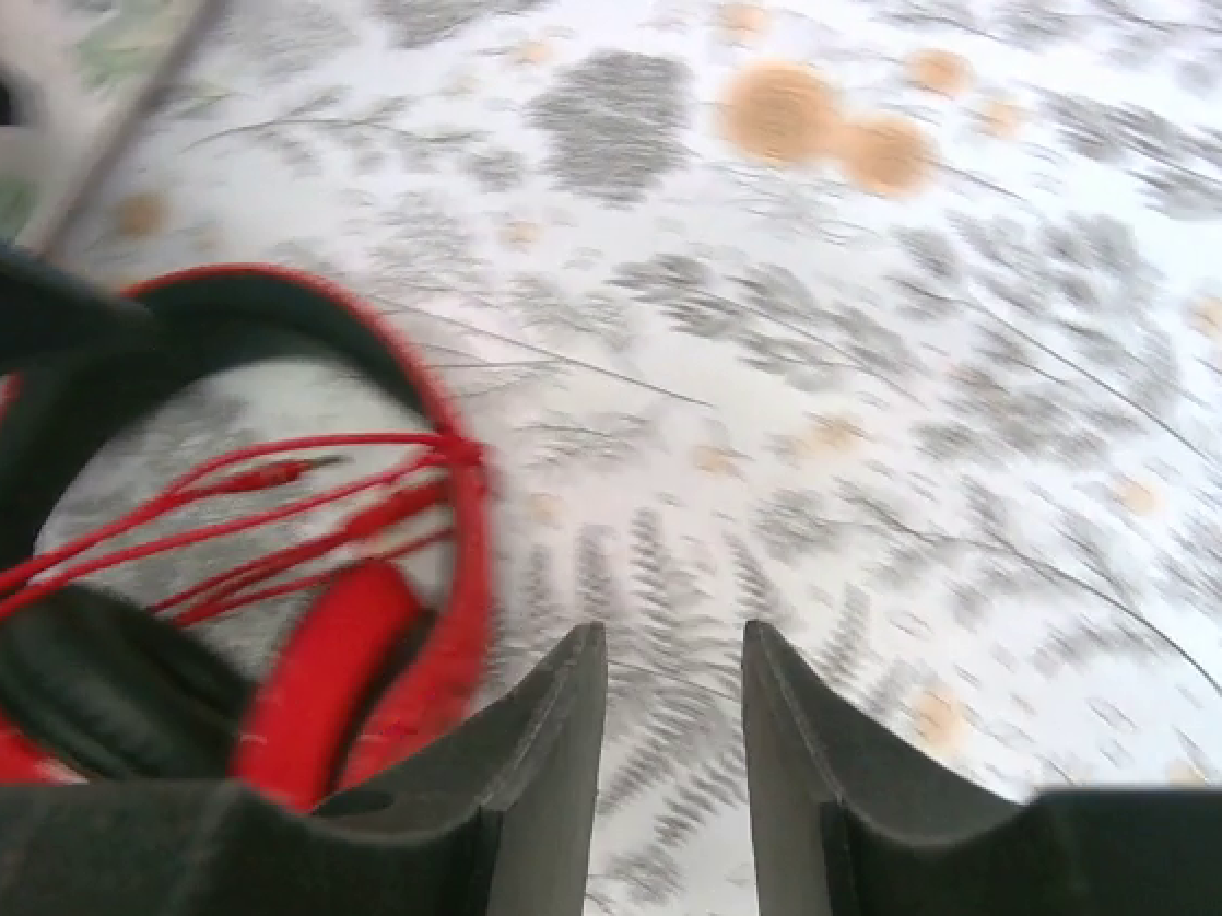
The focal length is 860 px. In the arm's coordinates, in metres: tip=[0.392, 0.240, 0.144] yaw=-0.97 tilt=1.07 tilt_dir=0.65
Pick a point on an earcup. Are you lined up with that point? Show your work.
Earcup: at (103, 683)
Going straight down, the gripper lands at: (709, 671)
Gap right in the picture ≈ -0.144 m
Gap up in the picture ≈ -0.007 m
Picture right, in the arm's axes = (cos(yaw), sin(yaw)) = (cos(-0.97), sin(-0.97)) = (0.565, -0.825)
Picture up, in the arm's axes = (-sin(yaw), cos(yaw)) = (0.825, 0.565)
Move = gap right × picture right + gap up × picture up = -0.144 × (0.565, -0.825) + (-0.007) × (0.825, 0.565) = (-0.087, 0.115) m
Goal = tip + move = (0.392, 0.240) + (-0.087, 0.115) = (0.305, 0.355) m
Length of the move = √((-0.087)² + 0.115²) = 0.144 m
Lined up (within 0.02 m)? 0.144 ≥ 0.02, so no
